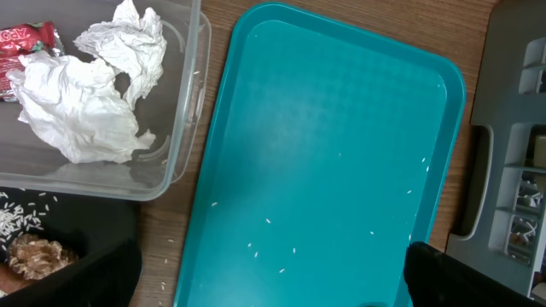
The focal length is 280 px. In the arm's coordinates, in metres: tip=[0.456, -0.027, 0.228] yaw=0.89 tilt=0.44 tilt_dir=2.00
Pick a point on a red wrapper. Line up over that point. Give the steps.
Red wrapper: at (27, 38)
Where the gripper would land: (231, 170)
Error right in the image ≈ -0.183 m
Error up in the image ≈ 0.124 m
Image right, in the arm's axes = (cos(yaw), sin(yaw)) = (cos(0.89), sin(0.89)) = (0.629, 0.777)
Image up, in the arm's axes = (-sin(yaw), cos(yaw)) = (-0.777, 0.629)
Move = error right × image right + error up × image up = -0.183 × (0.629, 0.777) + 0.124 × (-0.777, 0.629) = (-0.211, -0.064) m
Goal = tip + move = (0.456, -0.027) + (-0.211, -0.064) = (0.245, -0.091) m
Distance to move = √((-0.211)² + (-0.064)²) = 0.220 m
Lined up to begin with (within 0.02 m)? 0.220 ≥ 0.02, so no
